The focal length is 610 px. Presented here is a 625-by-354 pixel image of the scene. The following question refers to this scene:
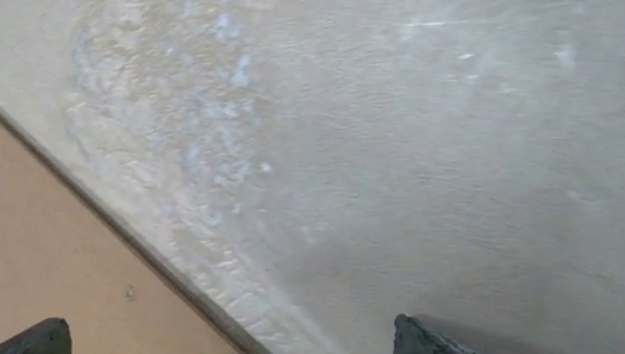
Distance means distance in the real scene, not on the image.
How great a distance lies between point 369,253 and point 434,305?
0.020 m

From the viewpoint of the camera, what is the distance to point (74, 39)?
207 mm

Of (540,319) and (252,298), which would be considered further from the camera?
(252,298)

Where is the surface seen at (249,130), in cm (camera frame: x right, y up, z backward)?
(-1.8, 1.3, -17.2)

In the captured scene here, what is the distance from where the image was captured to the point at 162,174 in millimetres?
190

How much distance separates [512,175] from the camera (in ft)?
0.452

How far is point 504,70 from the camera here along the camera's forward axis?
0.138 metres

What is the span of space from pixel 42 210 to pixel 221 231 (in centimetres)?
8.6

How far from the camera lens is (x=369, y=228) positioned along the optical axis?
0.509ft

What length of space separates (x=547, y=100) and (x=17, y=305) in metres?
0.208

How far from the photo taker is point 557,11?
13.2 cm

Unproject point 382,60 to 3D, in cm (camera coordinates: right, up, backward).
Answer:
(1.6, 2.8, -15.1)

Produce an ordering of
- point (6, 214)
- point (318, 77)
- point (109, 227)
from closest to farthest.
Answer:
point (318, 77) → point (109, 227) → point (6, 214)

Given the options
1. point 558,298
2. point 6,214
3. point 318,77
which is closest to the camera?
point 558,298

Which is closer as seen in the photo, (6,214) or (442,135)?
(442,135)

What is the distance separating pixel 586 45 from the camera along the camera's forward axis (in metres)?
0.130

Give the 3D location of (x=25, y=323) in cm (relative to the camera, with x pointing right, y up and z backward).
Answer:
(-11.7, -6.0, -23.2)

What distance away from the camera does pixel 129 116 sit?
0.196 m

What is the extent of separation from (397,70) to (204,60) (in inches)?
2.36

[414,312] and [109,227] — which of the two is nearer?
[414,312]

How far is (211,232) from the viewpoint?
181 mm

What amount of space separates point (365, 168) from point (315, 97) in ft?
0.076

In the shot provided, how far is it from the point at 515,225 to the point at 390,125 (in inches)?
1.44
